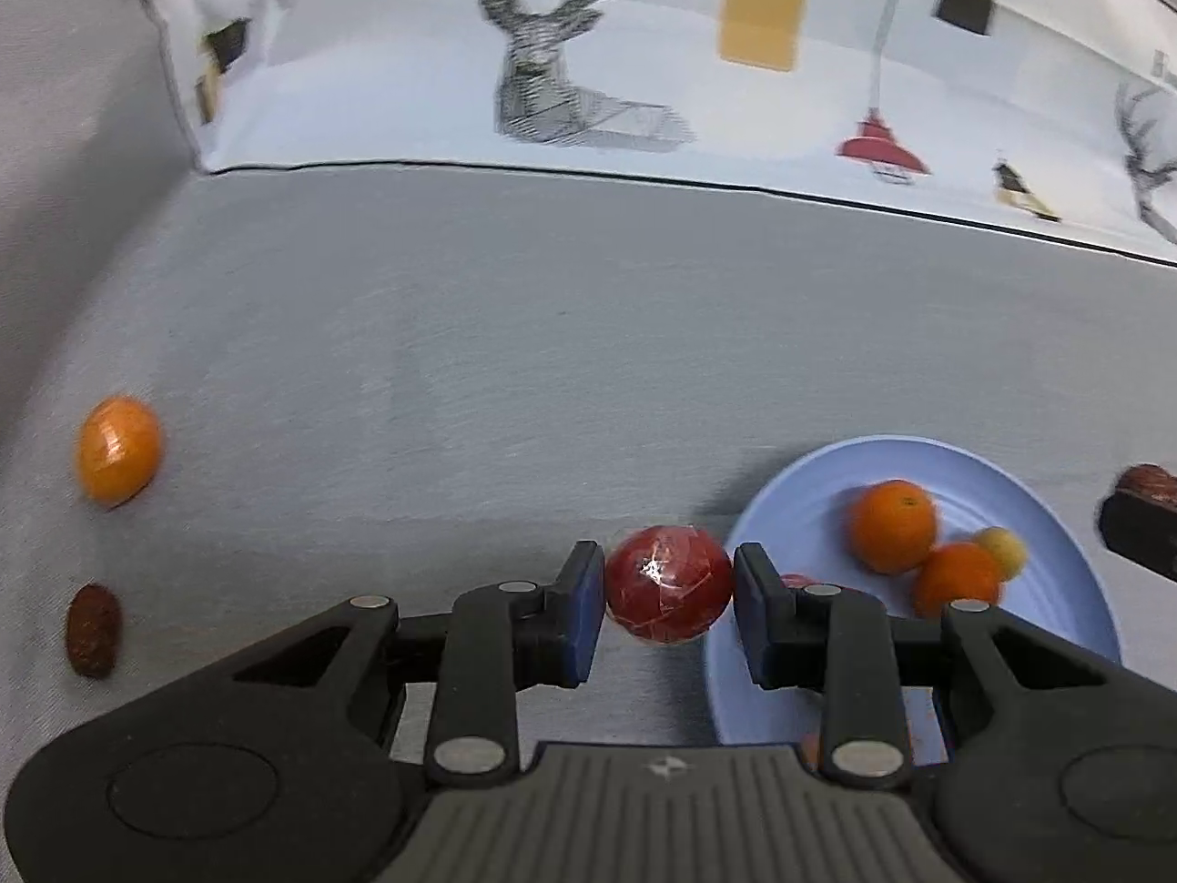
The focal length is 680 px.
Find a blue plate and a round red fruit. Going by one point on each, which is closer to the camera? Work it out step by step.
Blue plate: at (1052, 529), depth: about 27.3 cm
Round red fruit: at (667, 583), depth: about 14.3 cm
Compare the depths: 14.3 < 27.3
Closer: round red fruit
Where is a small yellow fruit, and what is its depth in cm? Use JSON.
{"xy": [1004, 547], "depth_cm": 26.0}
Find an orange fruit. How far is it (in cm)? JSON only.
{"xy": [118, 451], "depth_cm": 18.2}
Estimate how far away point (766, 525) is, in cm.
25.0
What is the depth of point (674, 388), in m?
0.293
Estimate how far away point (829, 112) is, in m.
0.452
